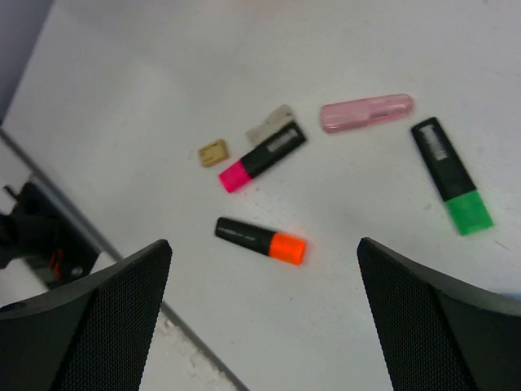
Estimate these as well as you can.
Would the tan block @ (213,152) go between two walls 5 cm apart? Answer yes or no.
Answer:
Yes
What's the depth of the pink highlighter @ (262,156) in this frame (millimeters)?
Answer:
~340 mm
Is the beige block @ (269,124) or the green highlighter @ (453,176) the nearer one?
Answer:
The green highlighter
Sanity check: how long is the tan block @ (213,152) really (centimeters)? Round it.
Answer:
~4 cm
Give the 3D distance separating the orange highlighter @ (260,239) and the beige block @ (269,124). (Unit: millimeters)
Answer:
~123 mm
